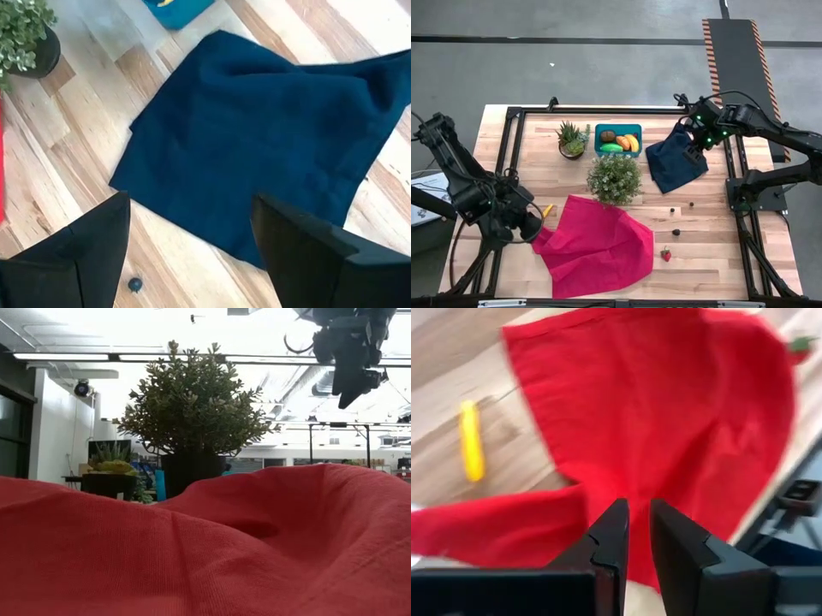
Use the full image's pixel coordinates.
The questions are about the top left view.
How far is the navy cloth at column 263, row 146 from me, looking through this camera?
About 272 millimeters.
Are the gripper and the navy cloth at column 263, row 146 aligned to within 45 millimeters? Reply YES or NO.
NO.
